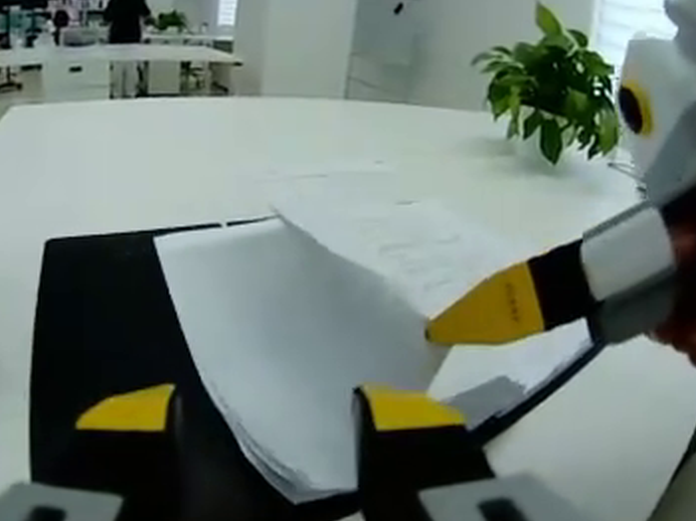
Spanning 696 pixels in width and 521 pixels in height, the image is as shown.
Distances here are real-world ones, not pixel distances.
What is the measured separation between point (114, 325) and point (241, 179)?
31.7 centimetres

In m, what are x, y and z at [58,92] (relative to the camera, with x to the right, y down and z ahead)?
(-1.510, -0.860, 1.684)

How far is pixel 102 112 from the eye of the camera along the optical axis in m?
0.75

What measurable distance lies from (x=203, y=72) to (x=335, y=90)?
2.43 meters

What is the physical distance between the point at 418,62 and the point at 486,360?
3.35m

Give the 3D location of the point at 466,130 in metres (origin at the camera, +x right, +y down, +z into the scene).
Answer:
(0.352, -0.360, 1.135)

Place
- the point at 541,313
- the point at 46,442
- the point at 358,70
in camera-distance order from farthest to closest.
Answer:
the point at 358,70
the point at 46,442
the point at 541,313

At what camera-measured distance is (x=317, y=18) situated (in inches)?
103.96

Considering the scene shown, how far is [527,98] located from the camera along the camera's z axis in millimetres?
850

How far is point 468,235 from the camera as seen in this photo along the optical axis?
47.9cm

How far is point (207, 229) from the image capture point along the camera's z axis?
402mm

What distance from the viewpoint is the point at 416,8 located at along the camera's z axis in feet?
9.56

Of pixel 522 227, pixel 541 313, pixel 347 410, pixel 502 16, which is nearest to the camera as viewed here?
pixel 541 313

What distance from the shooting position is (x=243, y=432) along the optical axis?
0.22 metres

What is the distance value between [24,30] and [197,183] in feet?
18.54

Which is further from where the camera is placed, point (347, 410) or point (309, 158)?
point (309, 158)

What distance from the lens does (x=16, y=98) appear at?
10.757 ft

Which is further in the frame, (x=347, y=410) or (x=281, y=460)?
(x=347, y=410)

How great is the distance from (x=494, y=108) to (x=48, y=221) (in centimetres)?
101.2

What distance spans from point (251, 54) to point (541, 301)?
3.04 metres

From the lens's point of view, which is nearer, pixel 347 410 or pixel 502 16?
pixel 347 410

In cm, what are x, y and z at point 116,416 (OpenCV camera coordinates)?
(-5.0, 3.8, 8.1)

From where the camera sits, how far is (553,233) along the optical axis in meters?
0.56
